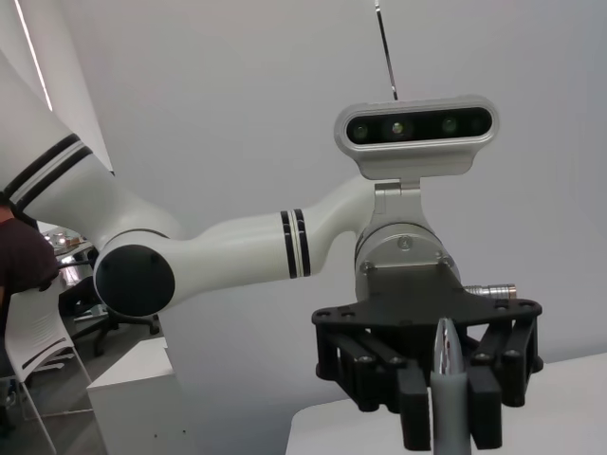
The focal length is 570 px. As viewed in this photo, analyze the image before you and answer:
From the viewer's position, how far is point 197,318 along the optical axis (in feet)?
2.762

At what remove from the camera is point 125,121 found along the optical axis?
0.796 metres

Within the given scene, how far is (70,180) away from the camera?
46.1cm

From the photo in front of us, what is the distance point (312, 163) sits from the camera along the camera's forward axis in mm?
801

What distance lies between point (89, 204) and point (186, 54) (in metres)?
0.371

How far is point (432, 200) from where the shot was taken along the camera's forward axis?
79.9cm

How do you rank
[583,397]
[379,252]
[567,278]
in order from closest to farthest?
1. [379,252]
2. [583,397]
3. [567,278]

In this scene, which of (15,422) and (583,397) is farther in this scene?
(15,422)

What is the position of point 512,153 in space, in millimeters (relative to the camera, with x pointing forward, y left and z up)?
(772, -271, 101)

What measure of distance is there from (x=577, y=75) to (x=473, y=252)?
0.264m

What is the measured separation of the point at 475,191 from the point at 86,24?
0.569 meters

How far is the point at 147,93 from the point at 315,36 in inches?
9.49

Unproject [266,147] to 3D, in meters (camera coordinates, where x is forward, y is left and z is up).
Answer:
(0.800, 0.060, 0.114)

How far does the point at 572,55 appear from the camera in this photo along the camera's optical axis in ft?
2.433

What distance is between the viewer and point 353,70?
77.8 cm

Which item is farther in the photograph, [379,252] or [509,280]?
[509,280]

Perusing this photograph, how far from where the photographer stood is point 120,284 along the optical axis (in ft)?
1.521
